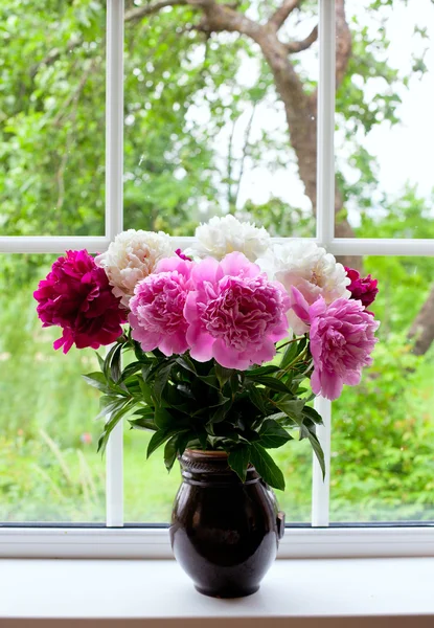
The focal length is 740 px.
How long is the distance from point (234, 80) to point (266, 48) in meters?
0.10

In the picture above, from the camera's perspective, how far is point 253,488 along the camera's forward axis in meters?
1.26

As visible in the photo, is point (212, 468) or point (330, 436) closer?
point (212, 468)

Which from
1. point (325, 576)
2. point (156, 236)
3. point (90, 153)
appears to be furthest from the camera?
point (90, 153)

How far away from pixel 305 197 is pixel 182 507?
0.78 m

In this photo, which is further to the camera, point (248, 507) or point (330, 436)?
point (330, 436)

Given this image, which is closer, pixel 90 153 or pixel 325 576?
pixel 325 576

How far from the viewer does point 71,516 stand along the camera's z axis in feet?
5.41

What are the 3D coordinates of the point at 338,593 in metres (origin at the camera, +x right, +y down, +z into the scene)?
(0.22, 0.51, 1.35)

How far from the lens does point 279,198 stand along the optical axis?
169 centimetres

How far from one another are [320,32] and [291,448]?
36.2 inches

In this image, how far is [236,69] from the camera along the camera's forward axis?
1697mm

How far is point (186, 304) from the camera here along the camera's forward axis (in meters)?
1.08

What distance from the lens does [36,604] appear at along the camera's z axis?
50.8 inches

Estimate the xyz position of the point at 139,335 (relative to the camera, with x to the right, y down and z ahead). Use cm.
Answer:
(-12, 3, 111)

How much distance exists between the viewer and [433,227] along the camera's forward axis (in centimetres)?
182

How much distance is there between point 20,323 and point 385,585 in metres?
0.97

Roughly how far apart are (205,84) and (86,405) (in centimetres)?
79

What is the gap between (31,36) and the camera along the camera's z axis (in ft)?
5.67

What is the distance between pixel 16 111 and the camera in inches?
69.6

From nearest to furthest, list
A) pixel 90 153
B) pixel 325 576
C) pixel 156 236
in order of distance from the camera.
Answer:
pixel 156 236 < pixel 325 576 < pixel 90 153

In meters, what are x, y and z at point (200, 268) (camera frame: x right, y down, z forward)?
(-0.03, -0.07, 1.11)

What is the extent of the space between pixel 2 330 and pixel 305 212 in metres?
0.75
